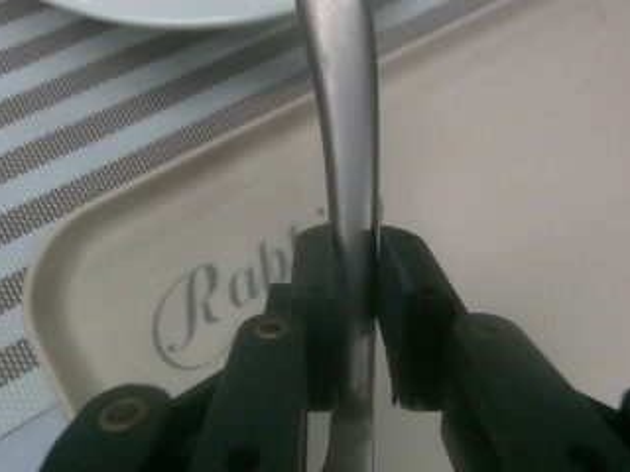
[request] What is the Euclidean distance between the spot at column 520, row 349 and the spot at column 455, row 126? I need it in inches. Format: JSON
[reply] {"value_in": 5.5}
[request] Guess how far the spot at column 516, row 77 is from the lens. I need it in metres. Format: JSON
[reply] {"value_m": 0.197}
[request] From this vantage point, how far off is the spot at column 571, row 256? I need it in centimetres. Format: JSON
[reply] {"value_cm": 17.7}
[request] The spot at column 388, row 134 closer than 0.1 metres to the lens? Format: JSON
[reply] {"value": false}
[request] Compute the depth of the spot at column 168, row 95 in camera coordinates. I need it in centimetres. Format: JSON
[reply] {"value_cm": 17.7}
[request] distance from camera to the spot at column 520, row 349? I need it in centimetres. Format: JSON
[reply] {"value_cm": 6.6}
